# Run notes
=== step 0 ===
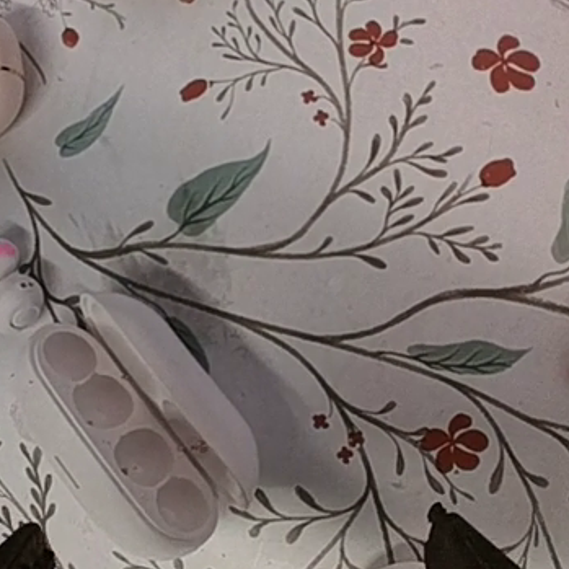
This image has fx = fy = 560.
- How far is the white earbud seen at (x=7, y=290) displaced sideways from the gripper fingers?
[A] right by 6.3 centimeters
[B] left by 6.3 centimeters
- [B] left by 6.3 centimeters
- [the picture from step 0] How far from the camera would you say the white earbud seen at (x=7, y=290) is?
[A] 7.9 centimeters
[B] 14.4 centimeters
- [B] 14.4 centimeters
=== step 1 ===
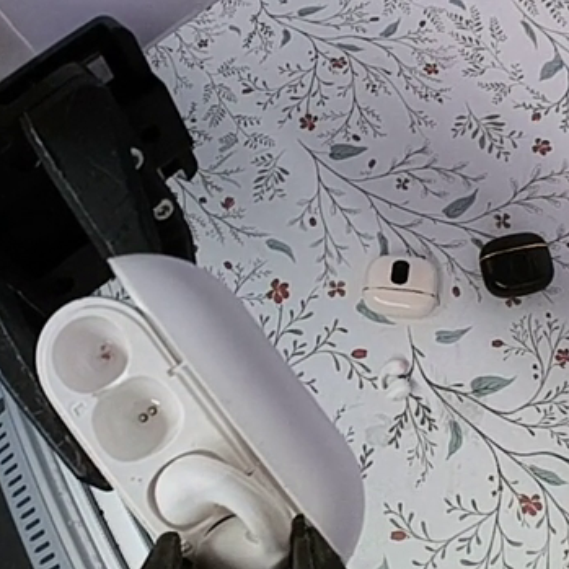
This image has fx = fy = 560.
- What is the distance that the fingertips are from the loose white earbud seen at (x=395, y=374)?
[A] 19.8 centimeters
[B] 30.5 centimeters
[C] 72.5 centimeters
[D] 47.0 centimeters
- [B] 30.5 centimeters
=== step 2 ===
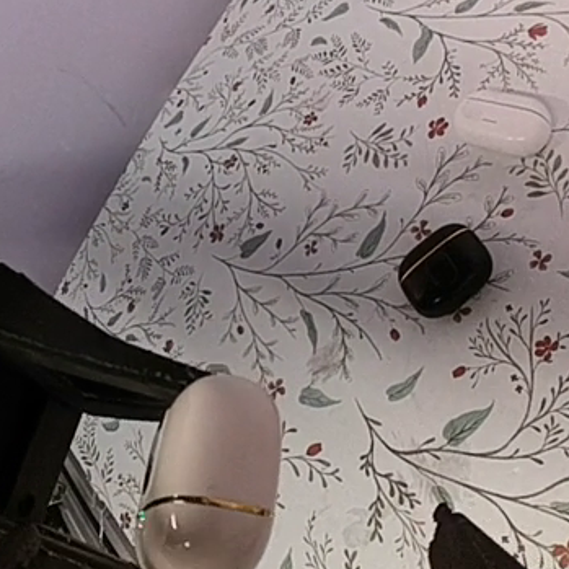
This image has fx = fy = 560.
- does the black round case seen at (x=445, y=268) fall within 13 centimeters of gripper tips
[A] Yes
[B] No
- [B] No
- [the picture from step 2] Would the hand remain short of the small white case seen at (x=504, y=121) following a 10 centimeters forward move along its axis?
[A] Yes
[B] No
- [A] Yes
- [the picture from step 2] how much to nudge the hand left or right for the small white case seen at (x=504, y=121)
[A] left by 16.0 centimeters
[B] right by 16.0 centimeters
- [B] right by 16.0 centimeters
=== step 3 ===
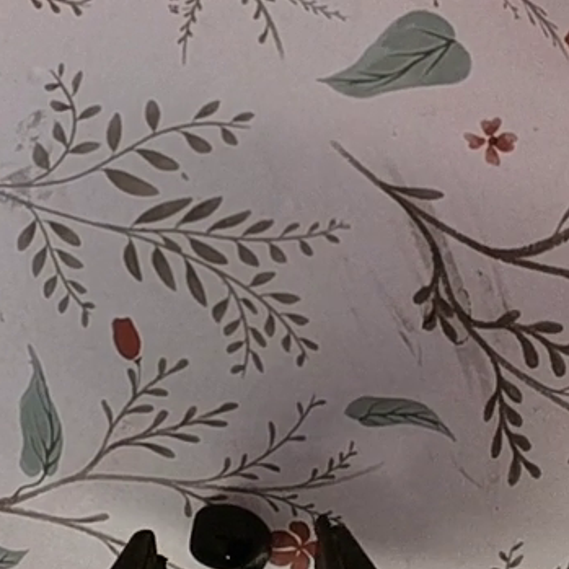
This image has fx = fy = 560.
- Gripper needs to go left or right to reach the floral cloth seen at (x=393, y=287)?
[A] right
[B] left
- [A] right
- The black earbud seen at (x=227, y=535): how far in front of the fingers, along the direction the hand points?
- 1.3 centimeters
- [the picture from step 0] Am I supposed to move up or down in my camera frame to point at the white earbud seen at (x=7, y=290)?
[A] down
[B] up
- [B] up
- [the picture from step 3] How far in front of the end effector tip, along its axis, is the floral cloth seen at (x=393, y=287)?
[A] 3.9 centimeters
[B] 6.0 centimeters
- [A] 3.9 centimeters
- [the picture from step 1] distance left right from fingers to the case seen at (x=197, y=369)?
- Left by 0.7 centimeters
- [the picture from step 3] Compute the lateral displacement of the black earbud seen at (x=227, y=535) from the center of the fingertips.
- Left by 0.2 centimeters
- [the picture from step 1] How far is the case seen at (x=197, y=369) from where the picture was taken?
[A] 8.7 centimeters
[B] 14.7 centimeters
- [A] 8.7 centimeters
